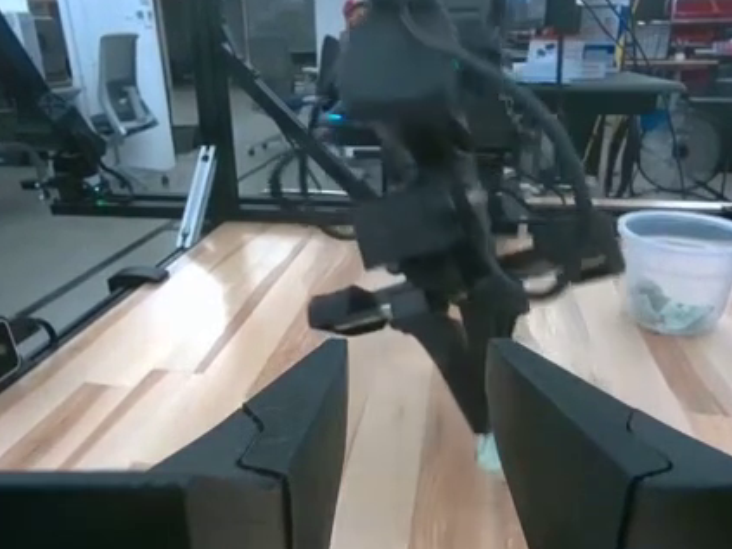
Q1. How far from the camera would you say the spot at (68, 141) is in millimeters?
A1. roughly 818 mm

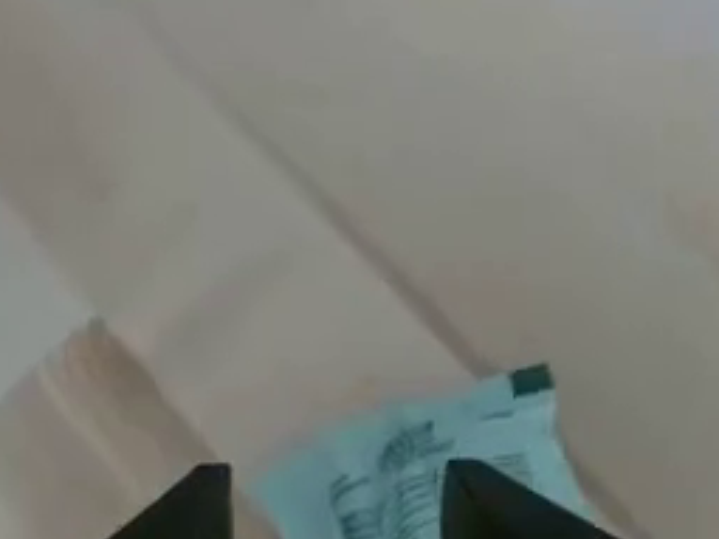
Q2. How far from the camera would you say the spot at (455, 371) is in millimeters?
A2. roughly 162 mm

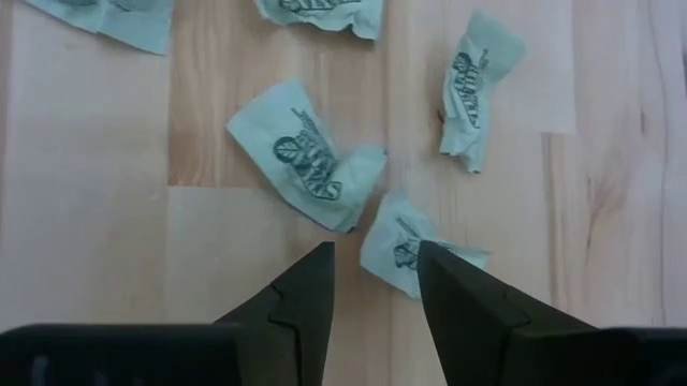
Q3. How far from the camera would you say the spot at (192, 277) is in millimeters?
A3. roughly 117 mm

